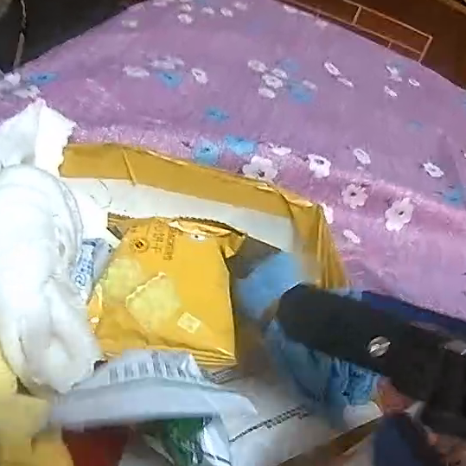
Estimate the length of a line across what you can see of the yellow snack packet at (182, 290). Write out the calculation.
Actual span ~ 5.3 cm
Edges: (95, 285), (230, 294)
Apparent span = sqrt((230 - 95)**2 + (294 - 285)**2) = 135 px
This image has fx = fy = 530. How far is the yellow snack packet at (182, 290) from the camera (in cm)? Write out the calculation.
Distance from the camera = focal length * actual span / apparent span = 530 * 5.3 / 135 = 20.8 cm
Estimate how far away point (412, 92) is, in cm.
63.2
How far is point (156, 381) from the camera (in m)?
0.136
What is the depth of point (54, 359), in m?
0.165
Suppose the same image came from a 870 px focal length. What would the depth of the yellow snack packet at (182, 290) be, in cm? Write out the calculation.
Distance from the camera = focal length * actual span / apparent span = 870 * 5.3 / 135 = 34.2 cm
